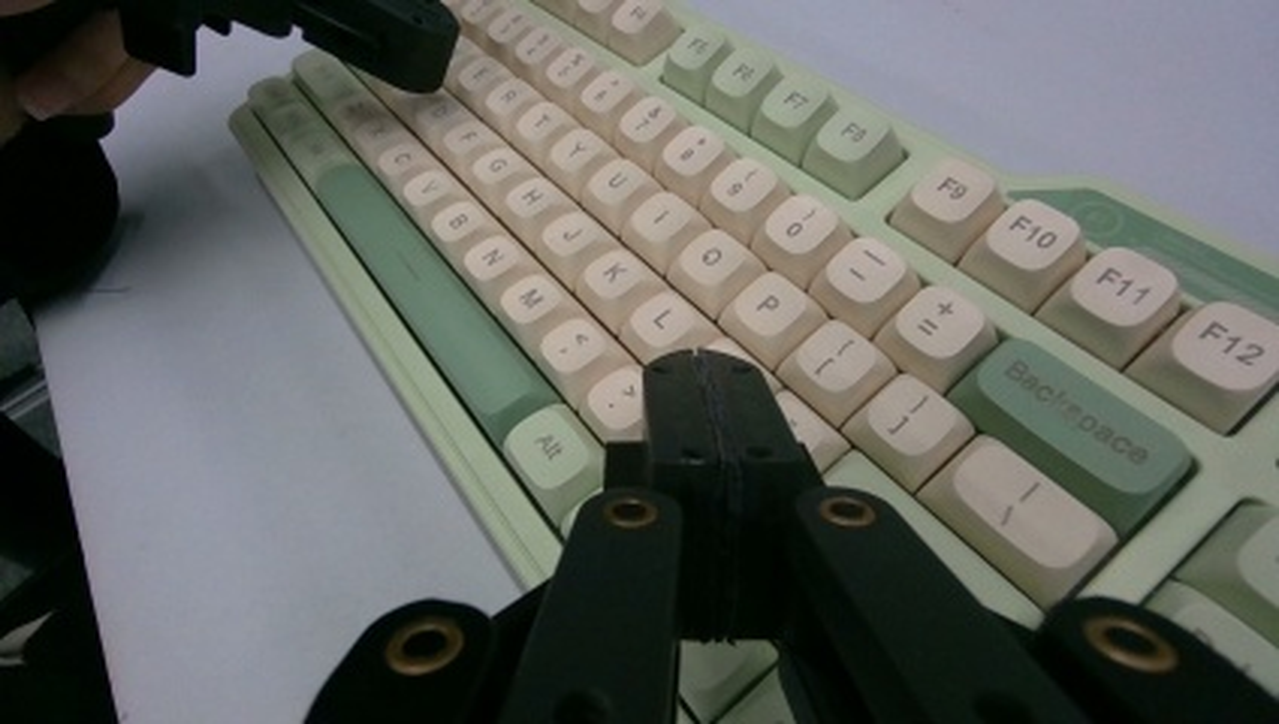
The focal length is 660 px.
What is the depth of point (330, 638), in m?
0.152
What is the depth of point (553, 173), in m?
0.184
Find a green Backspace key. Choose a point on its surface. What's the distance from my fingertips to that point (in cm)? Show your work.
Where the fingertips would meet: at (690, 400), depth ≈ 11.2 cm
Green Backspace key: at (1075, 432), depth ≈ 11.1 cm
Ahead = object depth - fingertip depth = 11.1 - 11.2 = -0.1 cm
Right of the fingertips ≈ 6.6 cm
Down from the fingertips ≈ 0.6 cm
Straight-line distance = √(ahead² + right² + down²) = √((-0.1)² + 6.6² + 0.6²) = 6.6 cm
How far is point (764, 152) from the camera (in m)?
0.169
